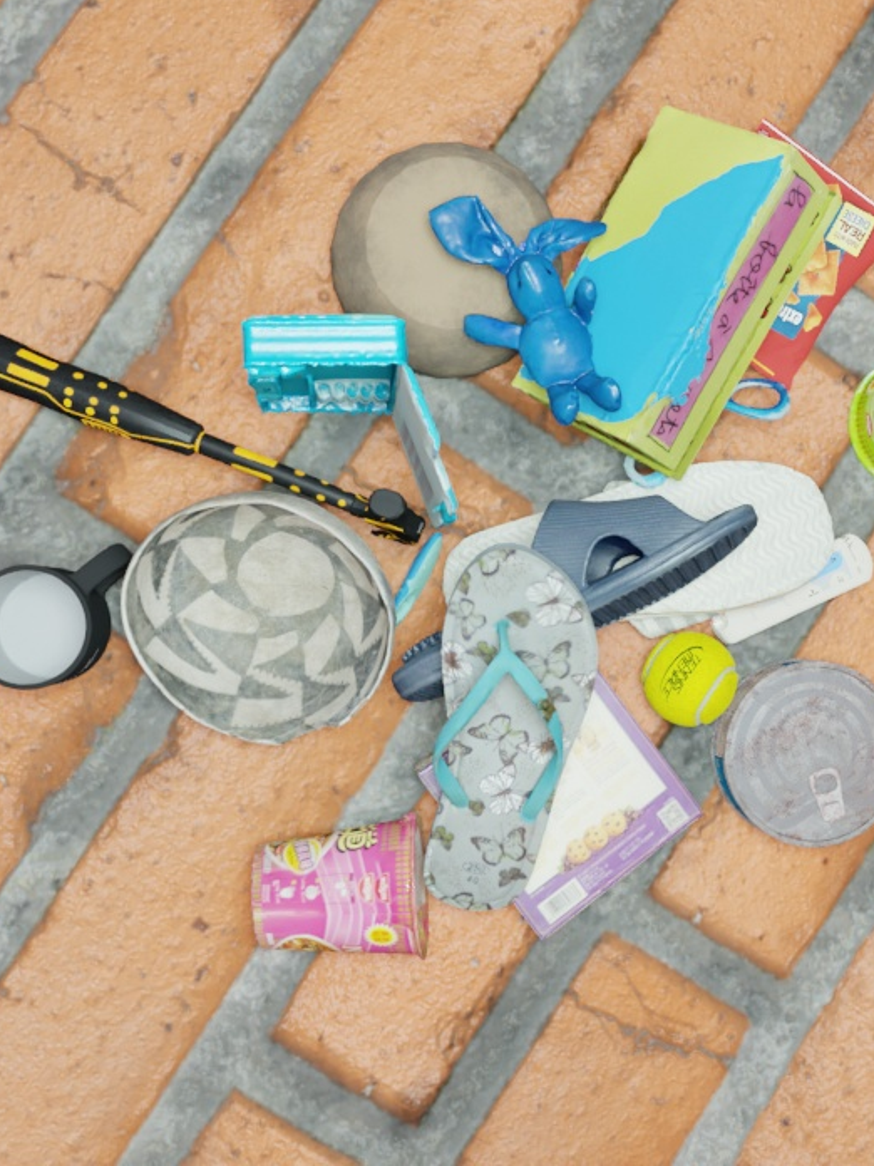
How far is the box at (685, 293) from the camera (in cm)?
102.9
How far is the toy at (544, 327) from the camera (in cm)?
98.4
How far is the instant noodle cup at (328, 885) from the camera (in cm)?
102.5
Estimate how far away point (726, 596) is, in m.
1.047
